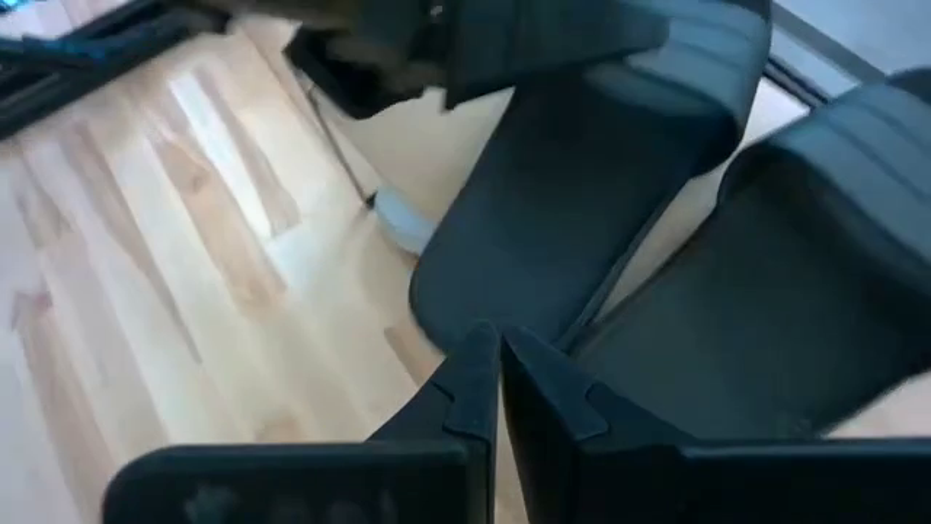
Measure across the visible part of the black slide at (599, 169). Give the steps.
True size: about 8.4 cm
Opposite edges: (514, 97), (656, 218)
Apparent size = sqrt((656 - 514)^2 + (218 - 97)^2) = 187 px
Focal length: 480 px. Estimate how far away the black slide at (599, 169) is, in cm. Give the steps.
Distance from the camera = focal length * true size / apparent size = 480 * 8.4 / 187 = 21.6 cm
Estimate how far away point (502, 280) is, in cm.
21.2
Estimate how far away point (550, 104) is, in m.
0.213
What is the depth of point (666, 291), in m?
0.205
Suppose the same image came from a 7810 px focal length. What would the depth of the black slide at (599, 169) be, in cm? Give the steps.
Distance from the camera = focal length * true size / apparent size = 7810 * 8.4 / 187 = 350.8 cm
